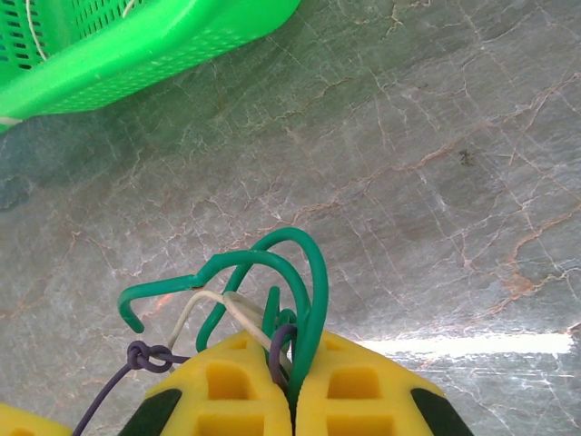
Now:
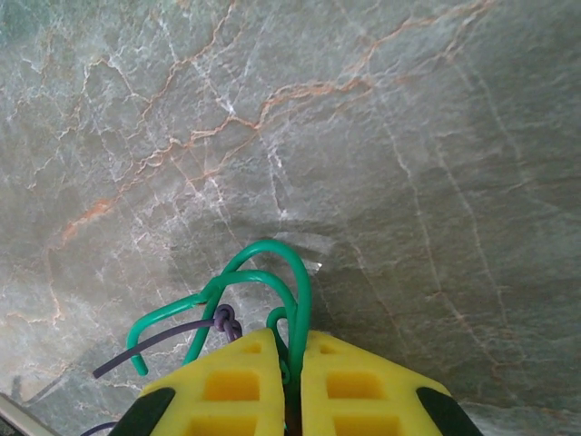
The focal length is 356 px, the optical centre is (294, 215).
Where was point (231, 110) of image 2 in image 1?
[279, 218]
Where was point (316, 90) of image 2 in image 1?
[318, 207]
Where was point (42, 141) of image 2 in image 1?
[152, 244]
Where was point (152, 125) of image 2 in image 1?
[234, 228]
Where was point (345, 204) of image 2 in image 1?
[335, 252]
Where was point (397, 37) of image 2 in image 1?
[346, 187]
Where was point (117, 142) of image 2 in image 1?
[210, 238]
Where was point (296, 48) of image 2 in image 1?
[308, 192]
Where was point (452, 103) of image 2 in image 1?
[369, 208]
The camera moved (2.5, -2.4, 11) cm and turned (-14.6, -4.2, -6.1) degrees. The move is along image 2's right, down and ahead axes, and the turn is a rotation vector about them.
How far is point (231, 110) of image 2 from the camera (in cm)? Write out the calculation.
Same point in image 1: (279, 218)
Lens distortion: small
Without the rotation = (279, 218) rotated by (14.6, 4.2, 6.1) degrees = (310, 125)
Parallax in x = 310 - 231 = 79 px
Pixels from centre = 310 - 294 = 16 px
Depth = (focal length * move right - pixels from centre * move ahead) / parallax = (356 * 2.5 - 16 * 11) / 79 = (890 - 176) / 79 = 714 / 79 = 9.0 cm
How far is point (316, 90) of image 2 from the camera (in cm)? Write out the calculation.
Same point in image 1: (318, 207)
Lens distortion: small
Without the rotation = (318, 207) rotated by (14.6, 4.2, 6.1) degrees = (352, 118)
Parallax in x = 352 - 316 = 36 px
Pixels from centre = 352 - 294 = 58 px
Depth = (focal length * move right - pixels from centre * move ahead) / parallax = (356 * 2.5 - 58 * 11) / 36 = (890 - 638) / 36 = 252 / 36 = 7.0 cm
